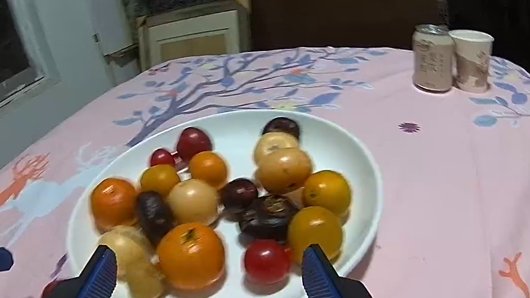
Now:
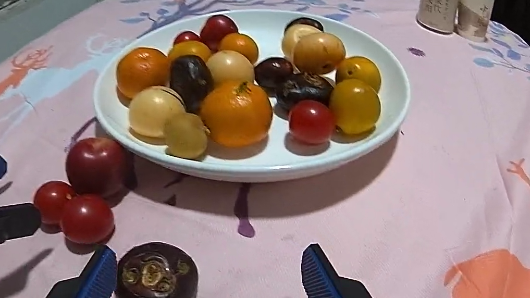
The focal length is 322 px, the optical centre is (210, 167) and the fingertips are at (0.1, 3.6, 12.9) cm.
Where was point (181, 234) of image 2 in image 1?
out of view
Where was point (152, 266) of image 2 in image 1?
out of view
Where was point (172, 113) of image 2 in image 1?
[131, 256]
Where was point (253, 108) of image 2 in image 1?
[200, 257]
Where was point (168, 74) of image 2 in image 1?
[134, 208]
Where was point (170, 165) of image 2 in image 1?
out of view
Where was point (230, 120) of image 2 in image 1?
[181, 267]
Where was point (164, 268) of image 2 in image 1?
out of view
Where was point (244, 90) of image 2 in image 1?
[191, 238]
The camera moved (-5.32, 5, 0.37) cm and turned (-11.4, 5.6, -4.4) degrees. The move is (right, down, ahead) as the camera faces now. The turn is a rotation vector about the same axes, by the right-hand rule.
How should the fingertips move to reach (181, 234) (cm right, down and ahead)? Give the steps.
Same point in image 1: out of view, so can't triangulate
Depth by eye ≈ 17.7 cm
Right of the camera ≈ -1.7 cm
Down from the camera ≈ 3.8 cm
From the fingertips = (right, down, depth) − fingertips = (-1.7, 3.8, 17.7) − (0.1, 3.6, 12.9) = (-1.8, 0.2, 4.8) cm
Between the fingers? no
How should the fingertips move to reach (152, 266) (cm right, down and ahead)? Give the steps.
Same point in image 1: out of view, so can't triangulate
Depth by eye ≈ 13.9 cm
Right of the camera ≈ -2.6 cm
Down from the camera ≈ 4.5 cm
From the fingertips = (right, down, depth) − fingertips = (-2.6, 4.5, 13.9) − (0.1, 3.6, 12.9) = (-2.7, 0.9, 1.0) cm
Between the fingers? maybe
